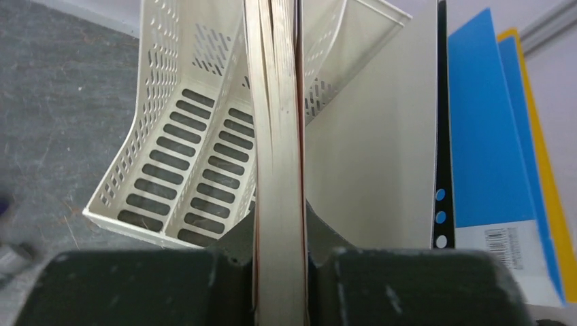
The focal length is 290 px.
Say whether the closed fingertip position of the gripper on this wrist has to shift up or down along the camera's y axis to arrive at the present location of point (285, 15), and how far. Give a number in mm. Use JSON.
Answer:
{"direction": "up", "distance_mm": 54}

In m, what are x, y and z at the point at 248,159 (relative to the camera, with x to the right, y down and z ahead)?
(-0.062, -0.008, 0.475)

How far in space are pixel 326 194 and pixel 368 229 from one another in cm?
10.7

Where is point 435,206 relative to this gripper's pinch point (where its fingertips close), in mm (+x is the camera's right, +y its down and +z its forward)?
(93, 10, 31)

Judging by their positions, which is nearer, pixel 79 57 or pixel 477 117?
pixel 477 117

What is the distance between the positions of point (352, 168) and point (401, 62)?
4.36 inches

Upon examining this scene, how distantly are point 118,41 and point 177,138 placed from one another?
0.20 metres

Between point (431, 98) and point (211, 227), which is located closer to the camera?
point (431, 98)

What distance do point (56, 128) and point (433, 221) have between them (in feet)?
1.54

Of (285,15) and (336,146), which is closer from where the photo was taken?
(285,15)

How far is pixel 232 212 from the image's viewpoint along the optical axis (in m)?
0.44

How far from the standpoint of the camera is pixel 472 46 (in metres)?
0.26

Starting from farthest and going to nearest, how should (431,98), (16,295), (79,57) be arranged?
(79,57) > (16,295) > (431,98)

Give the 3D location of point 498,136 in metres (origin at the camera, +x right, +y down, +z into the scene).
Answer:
(0.157, -0.020, 0.216)

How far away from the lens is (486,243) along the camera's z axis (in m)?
0.21

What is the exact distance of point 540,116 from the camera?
0.38 m

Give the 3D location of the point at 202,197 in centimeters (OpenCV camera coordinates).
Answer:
(-12.3, 4.9, 42.9)

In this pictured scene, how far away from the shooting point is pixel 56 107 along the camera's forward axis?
40.8 cm

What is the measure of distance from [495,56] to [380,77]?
0.10 meters

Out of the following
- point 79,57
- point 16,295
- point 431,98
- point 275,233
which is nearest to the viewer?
point 275,233

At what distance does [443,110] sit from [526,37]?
1.079 ft

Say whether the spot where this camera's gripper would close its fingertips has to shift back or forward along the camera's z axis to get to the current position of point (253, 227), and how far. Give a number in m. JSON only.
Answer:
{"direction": "back", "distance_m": 0.056}

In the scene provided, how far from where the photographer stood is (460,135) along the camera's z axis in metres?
0.24

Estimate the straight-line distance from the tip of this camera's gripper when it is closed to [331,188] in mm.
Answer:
193

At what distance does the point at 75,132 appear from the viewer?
0.41m

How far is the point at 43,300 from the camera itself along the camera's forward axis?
3.1 centimetres

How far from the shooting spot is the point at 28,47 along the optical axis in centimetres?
42.4
